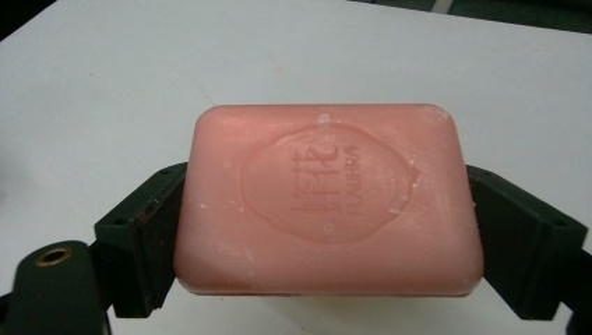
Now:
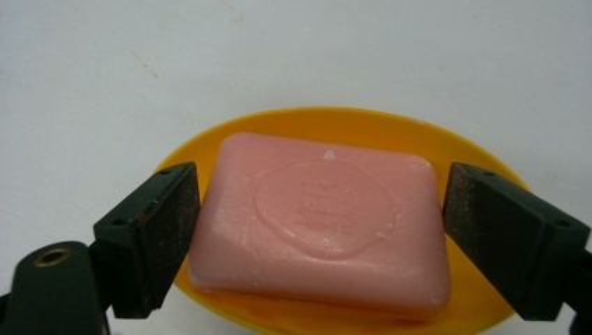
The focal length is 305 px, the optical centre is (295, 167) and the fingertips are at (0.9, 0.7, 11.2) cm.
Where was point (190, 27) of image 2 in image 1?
[243, 71]
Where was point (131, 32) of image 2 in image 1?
[199, 72]
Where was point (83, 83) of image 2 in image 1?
[159, 105]
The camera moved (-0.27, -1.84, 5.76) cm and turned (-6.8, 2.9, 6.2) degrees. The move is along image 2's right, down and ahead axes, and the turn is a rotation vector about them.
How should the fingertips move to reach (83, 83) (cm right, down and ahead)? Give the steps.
Same point in image 1: (159, 105)
Lens distortion: small
Without the rotation = (159, 105) rotated by (6.8, -2.9, -6.2) degrees = (127, 81)
Parallax in x = 127 - 83 = 44 px
Pixels from centre = 127 - 295 = -168 px
Depth = (focal length * move right - pixels from centre * move ahead) / parallax = (305 * (-0.27) - (-168) * 5.76) / 44 = (-82.35 - (-967.68)) / 44 = 885.33 / 44 = 20.1 cm
Right of the camera ~ -14.2 cm
Down from the camera ~ -5.6 cm
From the fingertips = (right, down, depth) - fingertips = (-14.2, -5.6, 20.1) - (0.9, 0.7, 11.2) = (-15.1, -6.3, 8.9) cm
Is that point where the fingertips would close? no
